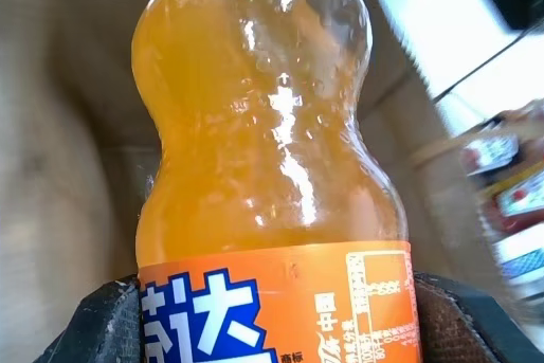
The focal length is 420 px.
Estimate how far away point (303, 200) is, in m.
0.08
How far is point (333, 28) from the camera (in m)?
0.09
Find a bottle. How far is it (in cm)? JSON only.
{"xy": [270, 205], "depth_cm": 7.8}
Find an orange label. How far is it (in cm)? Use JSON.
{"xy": [284, 359], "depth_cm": 7.0}
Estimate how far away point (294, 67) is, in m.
0.09
